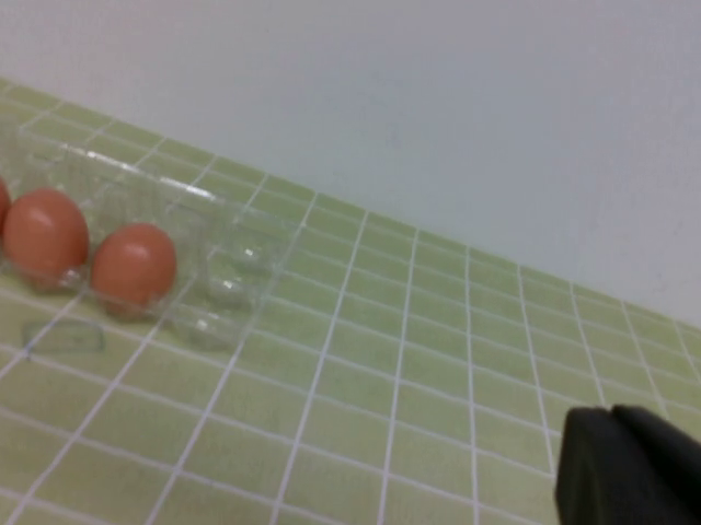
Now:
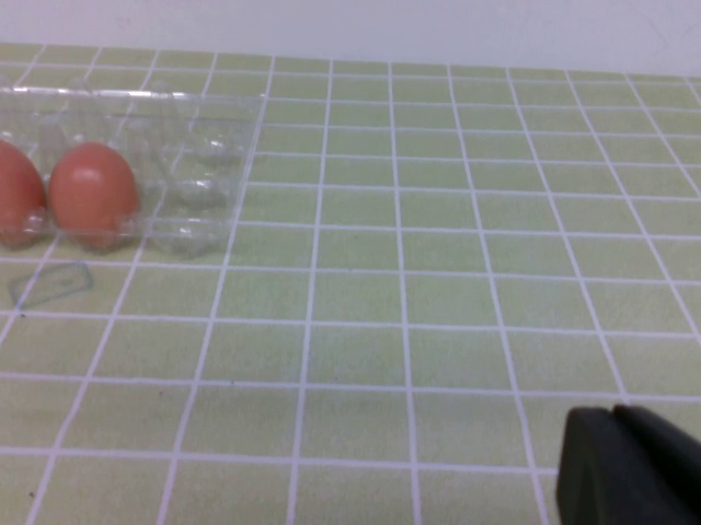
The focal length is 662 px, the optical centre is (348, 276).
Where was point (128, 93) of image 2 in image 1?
[185, 187]
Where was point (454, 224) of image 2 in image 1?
[448, 390]
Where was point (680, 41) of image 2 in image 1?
[675, 287]
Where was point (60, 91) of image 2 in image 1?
[124, 166]
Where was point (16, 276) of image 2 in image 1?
[33, 319]
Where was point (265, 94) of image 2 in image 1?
[303, 223]
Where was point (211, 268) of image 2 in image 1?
[217, 365]
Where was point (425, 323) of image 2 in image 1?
[405, 477]
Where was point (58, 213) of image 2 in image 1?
[97, 276]
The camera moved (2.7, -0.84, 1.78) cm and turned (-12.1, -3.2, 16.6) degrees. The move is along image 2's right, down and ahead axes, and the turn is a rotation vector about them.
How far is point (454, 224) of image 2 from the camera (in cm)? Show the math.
Same point in image 1: (448, 390)
Lens distortion: small
With the camera's turn undone = (448, 390) rotated by (12.1, 3.2, -16.6) degrees = (493, 213)
Disparity in x = 493 - 454 = 39 px
Pixels from centre = 493 - 348 = 145 px
Depth = (focal length * move right - pixels from centre * move ahead) / disparity = (662 * 2.7 - 145 * 1.78) / 39 = (1787.4 - 258.1) / 39 = 1529.3 / 39 = 39.2 cm
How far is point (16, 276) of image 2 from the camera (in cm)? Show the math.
Same point in image 1: (33, 319)
Lens distortion: small
With the camera's turn undone = (33, 319) rotated by (12.1, 3.2, -16.6) degrees = (83, 262)
Disparity in x = 83 - 16 = 67 px
Pixels from centre = 83 - 348 = -265 px
Depth = (focal length * move right - pixels from centre * move ahead) / disparity = (662 * 2.7 - (-265) * 1.78) / 67 = (1787.4 - (-471.7)) / 67 = 2259.1 / 67 = 33.7 cm
